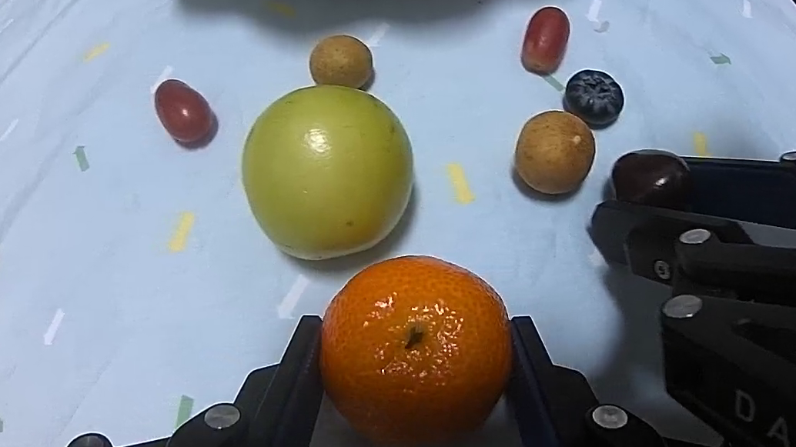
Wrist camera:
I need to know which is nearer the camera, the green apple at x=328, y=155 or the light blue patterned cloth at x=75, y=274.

Looking at the green apple at x=328, y=155 and the light blue patterned cloth at x=75, y=274, what sits nearer the lens is the green apple.

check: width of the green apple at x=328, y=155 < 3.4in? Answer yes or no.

Yes

